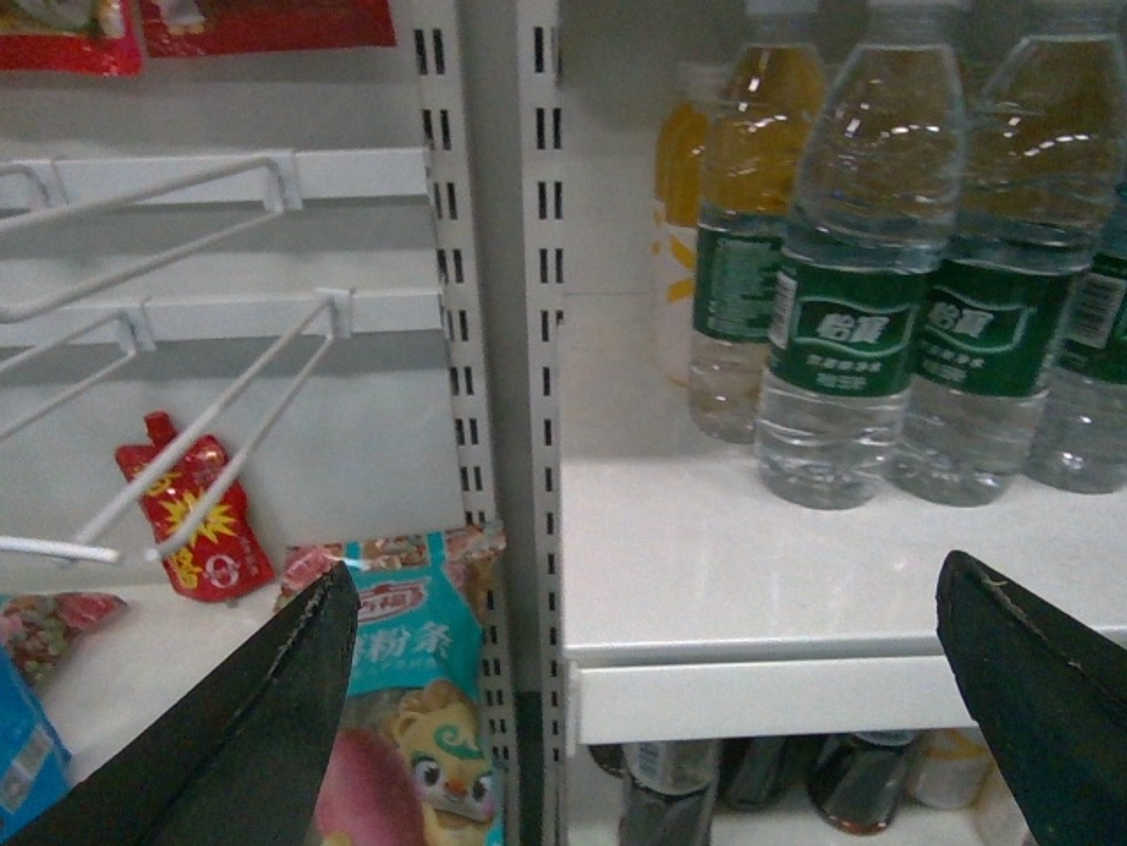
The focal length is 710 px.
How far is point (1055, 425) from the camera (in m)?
0.344
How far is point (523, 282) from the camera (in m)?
0.581
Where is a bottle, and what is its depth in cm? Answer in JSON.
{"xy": [874, 207], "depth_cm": 27.1}
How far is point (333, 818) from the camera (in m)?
0.412
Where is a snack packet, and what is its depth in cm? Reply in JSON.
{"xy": [220, 564], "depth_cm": 61.9}
